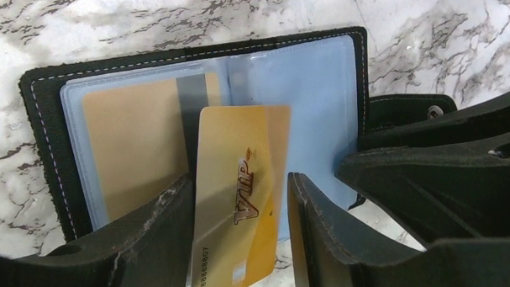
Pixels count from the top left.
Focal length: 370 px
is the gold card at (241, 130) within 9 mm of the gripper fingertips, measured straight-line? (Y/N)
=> N
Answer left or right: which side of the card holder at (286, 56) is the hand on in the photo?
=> left
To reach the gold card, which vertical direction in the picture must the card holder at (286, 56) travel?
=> down
